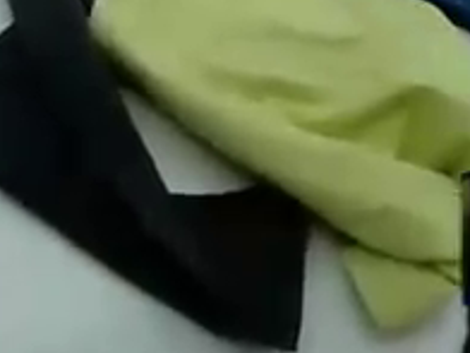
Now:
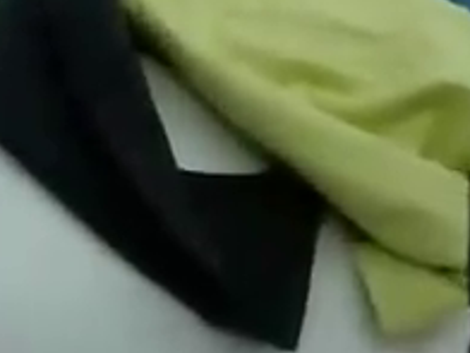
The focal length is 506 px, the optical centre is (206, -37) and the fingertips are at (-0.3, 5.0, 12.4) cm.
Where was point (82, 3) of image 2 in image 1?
[59, 43]
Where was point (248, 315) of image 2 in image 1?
[246, 321]
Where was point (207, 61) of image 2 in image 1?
[183, 87]
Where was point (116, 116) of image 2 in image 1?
[103, 149]
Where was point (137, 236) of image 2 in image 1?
[134, 257]
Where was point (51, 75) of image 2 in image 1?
[39, 117]
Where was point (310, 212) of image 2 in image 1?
[298, 223]
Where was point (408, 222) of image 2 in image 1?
[389, 222]
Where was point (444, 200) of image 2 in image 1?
[425, 200]
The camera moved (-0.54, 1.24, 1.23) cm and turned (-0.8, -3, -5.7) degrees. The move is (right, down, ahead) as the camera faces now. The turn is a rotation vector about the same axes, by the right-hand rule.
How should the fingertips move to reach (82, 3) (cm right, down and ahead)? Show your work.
In image 1: (59, 43)
Lens distortion: too large to triangulate
Depth ~ 24.6 cm
Right of the camera = (x - centre x) * depth / focal length = (82 - 206) * 24.6 / 506 = -6.0 cm
Down from the camera = (y - centre y) * depth / focal length = (3 - (-37)) * 24.6 / 506 = 1.9 cm
From the fingertips = (right, down, depth) - fingertips = (-6.0, 1.9, 24.6) - (-0.3, 5.0, 12.4) = (-5.7, -3.1, 12.2) cm
Between the fingers? no
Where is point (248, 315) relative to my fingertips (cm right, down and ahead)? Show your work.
In image 1: (246, 321)
Lens distortion: too large to triangulate
Depth ~ 14.6 cm
Right of the camera ~ 1.5 cm
Down from the camera ~ 12.4 cm
From the fingertips = (right, down, depth) - fingertips = (1.5, 12.4, 14.6) - (-0.3, 5.0, 12.4) = (1.8, 7.4, 2.2) cm
Between the fingers? no
